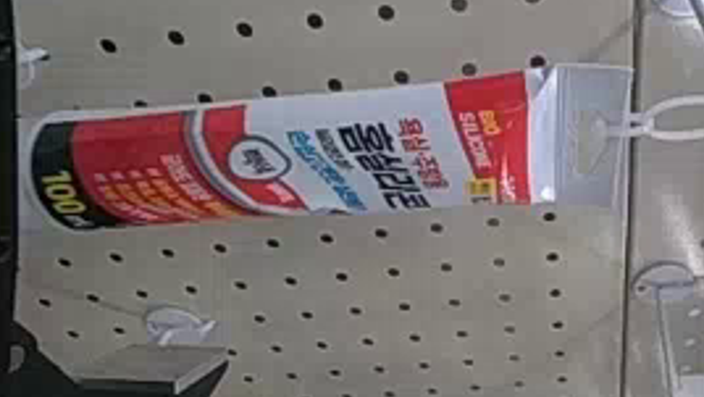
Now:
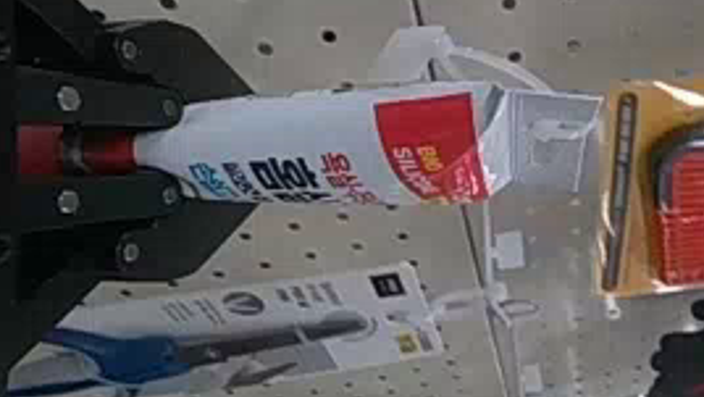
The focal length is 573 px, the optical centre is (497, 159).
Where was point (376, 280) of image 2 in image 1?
out of view
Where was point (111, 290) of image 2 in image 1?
[279, 372]
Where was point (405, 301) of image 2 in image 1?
out of view
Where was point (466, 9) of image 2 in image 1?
[677, 157]
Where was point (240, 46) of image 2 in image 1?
hidden
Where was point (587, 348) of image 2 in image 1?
out of view
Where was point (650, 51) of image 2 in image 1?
out of view
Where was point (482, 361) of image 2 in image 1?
out of view
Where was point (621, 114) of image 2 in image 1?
out of view
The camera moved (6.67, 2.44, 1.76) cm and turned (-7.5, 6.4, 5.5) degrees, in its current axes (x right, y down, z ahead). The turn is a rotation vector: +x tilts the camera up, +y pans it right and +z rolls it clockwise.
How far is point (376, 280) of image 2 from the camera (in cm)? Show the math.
Same point in image 1: out of view, so can't triangulate
Depth ≈ 23.6 cm
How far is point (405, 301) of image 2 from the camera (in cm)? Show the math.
Same point in image 1: out of view, so can't triangulate
Depth ≈ 24.7 cm
